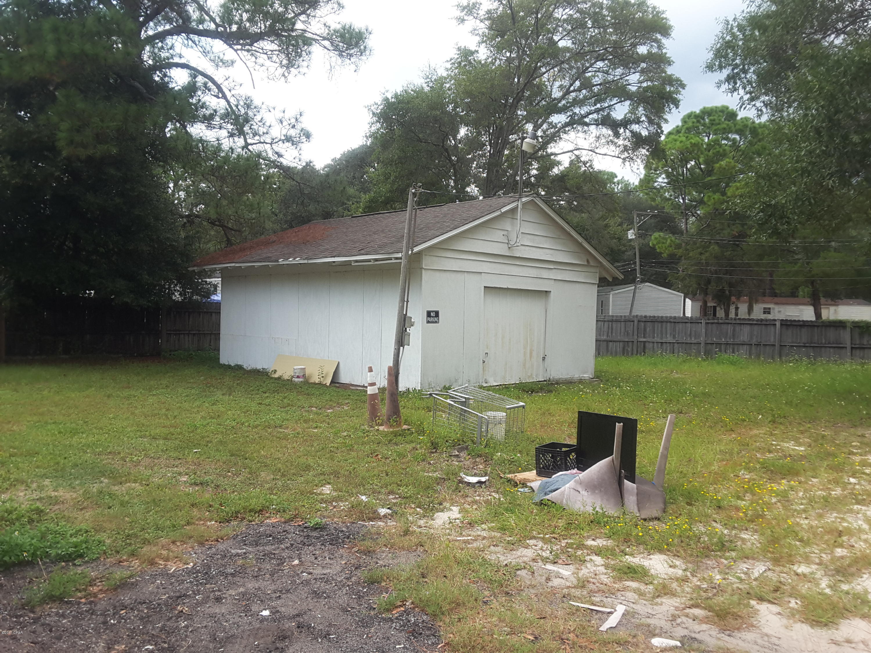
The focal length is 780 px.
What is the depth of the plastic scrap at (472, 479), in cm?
769.7
